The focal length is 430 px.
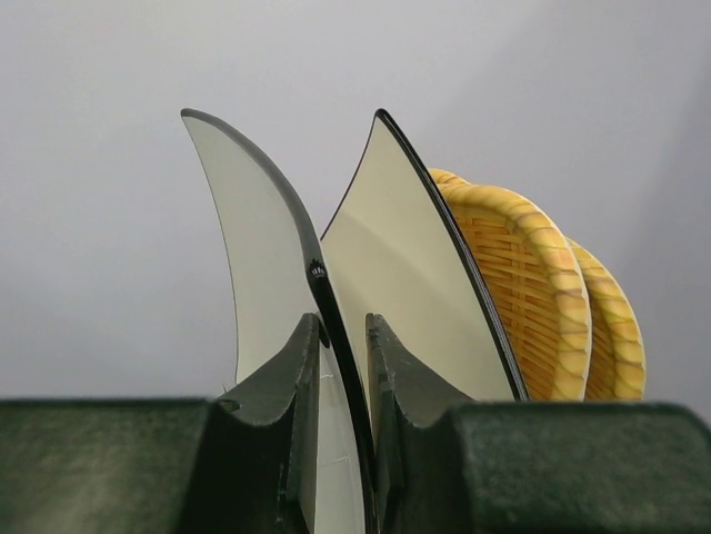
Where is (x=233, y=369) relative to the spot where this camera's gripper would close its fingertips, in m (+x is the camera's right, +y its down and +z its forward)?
(-0.130, 0.086, 0.312)

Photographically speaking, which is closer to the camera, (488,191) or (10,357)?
(488,191)

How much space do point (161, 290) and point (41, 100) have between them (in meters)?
0.19

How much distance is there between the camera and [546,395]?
0.16 meters

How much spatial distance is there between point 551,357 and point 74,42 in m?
0.43

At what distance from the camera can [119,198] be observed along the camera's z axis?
39.4cm

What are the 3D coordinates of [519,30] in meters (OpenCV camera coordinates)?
(0.160, -0.238, 0.424)

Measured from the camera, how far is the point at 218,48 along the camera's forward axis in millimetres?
378

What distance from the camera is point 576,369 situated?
0.15 metres

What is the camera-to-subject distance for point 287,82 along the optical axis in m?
0.40

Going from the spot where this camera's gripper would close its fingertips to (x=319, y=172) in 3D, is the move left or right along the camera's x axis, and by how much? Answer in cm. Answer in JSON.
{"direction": "left", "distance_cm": 3.5}

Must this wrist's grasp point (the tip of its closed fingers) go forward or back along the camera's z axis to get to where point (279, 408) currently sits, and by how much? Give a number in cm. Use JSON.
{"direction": "back", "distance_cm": 7.9}

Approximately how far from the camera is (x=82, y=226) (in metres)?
0.39

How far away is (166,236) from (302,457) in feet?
1.25

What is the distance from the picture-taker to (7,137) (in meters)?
0.36

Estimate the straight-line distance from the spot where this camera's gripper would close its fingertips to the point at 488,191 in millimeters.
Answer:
87

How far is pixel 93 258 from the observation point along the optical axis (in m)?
0.40

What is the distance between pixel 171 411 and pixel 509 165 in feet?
1.56

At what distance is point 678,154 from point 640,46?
0.432 feet

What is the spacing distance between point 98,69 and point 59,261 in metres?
0.18

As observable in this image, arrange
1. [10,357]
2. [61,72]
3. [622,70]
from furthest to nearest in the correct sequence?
[622,70] > [10,357] > [61,72]

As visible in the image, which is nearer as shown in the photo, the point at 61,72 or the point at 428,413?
the point at 428,413

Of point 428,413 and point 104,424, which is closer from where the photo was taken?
point 104,424

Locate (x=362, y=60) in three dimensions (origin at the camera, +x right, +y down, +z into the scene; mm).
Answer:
(5, -197, 404)

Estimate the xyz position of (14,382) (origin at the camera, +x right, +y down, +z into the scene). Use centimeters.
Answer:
(-33.6, 10.9, 42.0)

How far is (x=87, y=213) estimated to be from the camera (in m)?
0.39

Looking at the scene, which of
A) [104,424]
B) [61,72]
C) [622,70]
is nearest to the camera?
[104,424]
